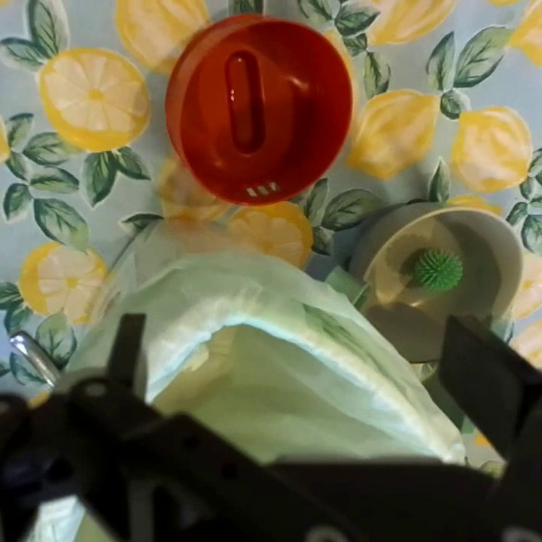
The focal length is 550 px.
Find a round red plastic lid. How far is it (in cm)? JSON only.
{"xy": [260, 113], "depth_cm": 42.0}
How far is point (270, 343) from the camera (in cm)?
39.3
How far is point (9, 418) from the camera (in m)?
0.104
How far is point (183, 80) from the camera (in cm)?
37.9
